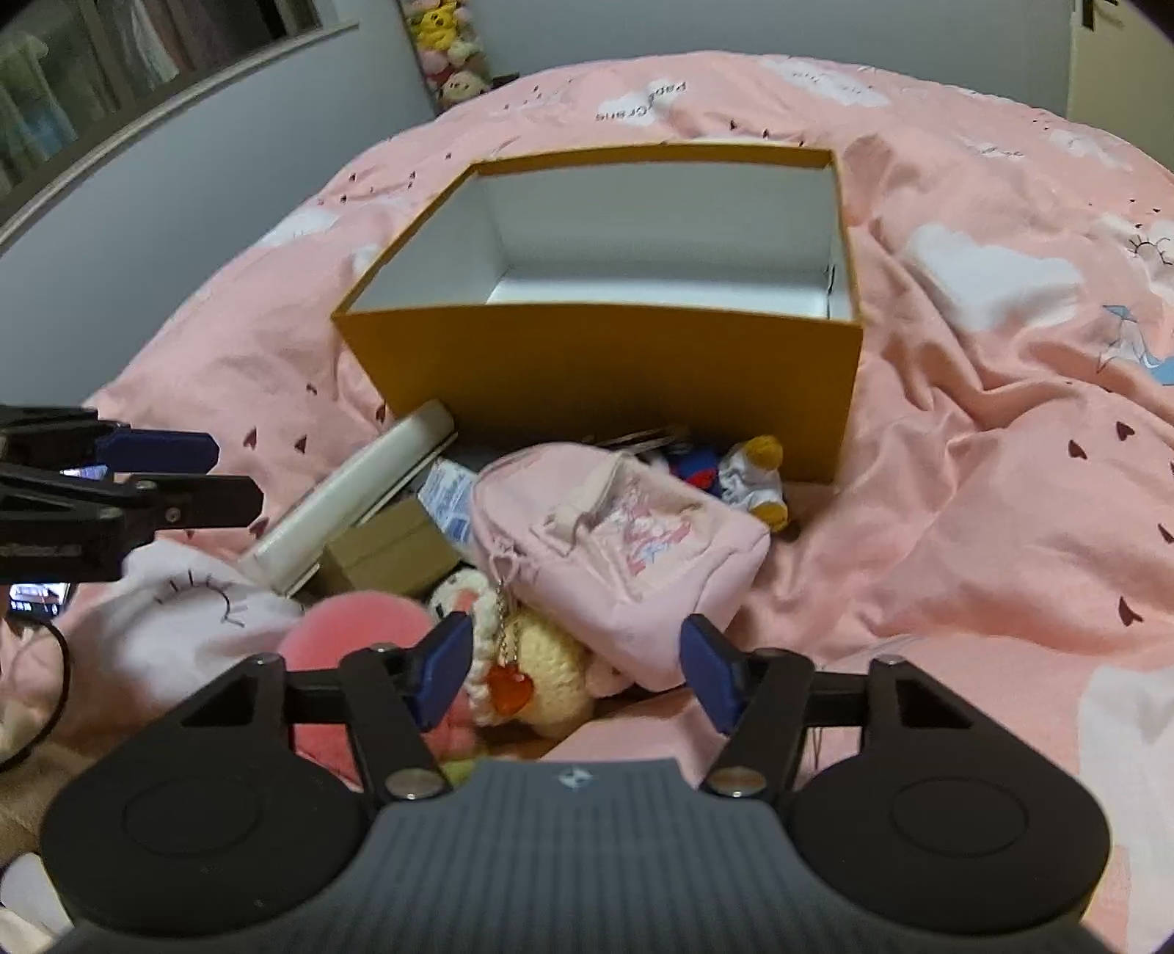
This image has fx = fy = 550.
Seen in the photo, is the fuzzy pink ball positioned left or right of the soft pink mini backpack near (624, 536)?
left

In the displayed image, does the flat white case near (353, 500) lie down or up relative to the red heart charm?
up

How should the small brown carton near (389, 551) be displaced, using the camera's left/right, up/down and forward/back directions, so that it sits where the crocheted cream doll near (544, 654) is? Answer in cm.
right: 8.2 cm, then down: 3.3 cm, then back: 5.9 cm

